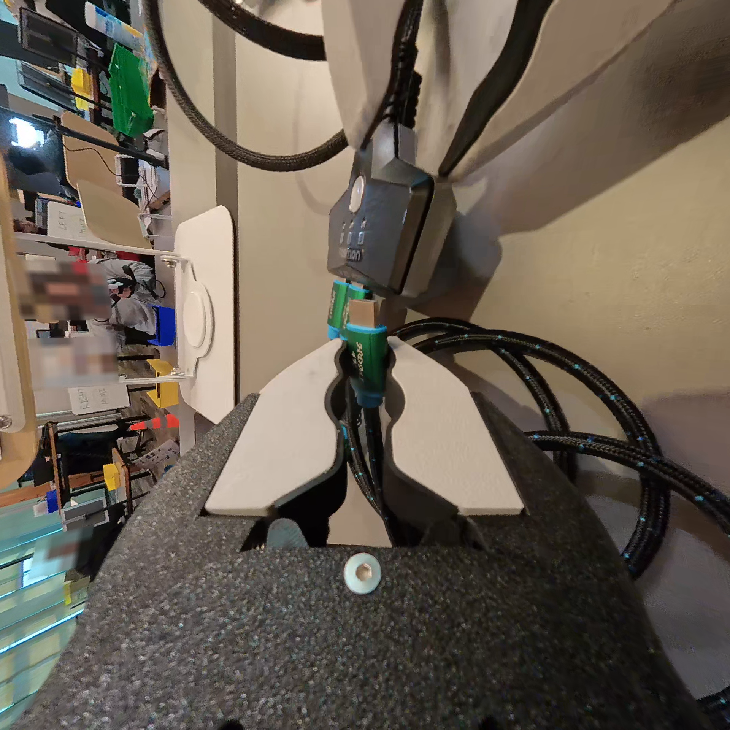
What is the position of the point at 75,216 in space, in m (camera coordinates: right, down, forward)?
(-1.840, -0.940, 1.944)

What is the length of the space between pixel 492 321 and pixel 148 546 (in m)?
0.135

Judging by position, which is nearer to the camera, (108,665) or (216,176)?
(108,665)

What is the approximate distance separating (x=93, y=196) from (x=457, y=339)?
1.837 metres

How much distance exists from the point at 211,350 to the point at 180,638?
13.09 inches

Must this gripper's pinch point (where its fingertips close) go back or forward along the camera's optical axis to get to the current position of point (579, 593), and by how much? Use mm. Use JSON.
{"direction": "back", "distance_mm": 93}

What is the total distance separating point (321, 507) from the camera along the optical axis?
0.072 m

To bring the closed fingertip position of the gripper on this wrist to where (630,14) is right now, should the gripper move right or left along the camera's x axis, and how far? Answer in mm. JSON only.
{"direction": "right", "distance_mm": 55}

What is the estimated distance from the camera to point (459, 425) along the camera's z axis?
0.273 feet

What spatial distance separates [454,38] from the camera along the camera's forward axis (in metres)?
0.137

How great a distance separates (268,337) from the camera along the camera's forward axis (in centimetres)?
26.2

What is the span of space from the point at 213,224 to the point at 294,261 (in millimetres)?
142

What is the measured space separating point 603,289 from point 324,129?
189mm

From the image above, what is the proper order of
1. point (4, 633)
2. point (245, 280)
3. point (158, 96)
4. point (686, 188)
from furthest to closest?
point (4, 633)
point (158, 96)
point (245, 280)
point (686, 188)

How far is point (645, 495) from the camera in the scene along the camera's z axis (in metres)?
0.100

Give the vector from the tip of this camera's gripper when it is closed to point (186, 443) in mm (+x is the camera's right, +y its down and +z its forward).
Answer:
(-251, 120, 288)

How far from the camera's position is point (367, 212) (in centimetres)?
12.0

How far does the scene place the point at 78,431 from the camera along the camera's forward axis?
478.4cm

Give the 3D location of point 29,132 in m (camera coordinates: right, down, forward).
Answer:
(-2.922, -2.022, 2.664)

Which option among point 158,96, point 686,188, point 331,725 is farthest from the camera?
point 158,96

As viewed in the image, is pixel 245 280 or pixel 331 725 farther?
pixel 245 280

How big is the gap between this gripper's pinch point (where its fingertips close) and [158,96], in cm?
195.9

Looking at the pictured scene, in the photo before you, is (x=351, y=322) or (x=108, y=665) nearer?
(x=108, y=665)

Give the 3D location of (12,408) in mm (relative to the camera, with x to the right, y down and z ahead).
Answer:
(-317, 39, 275)

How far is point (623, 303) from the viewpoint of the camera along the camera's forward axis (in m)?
0.105

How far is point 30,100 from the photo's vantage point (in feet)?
15.896
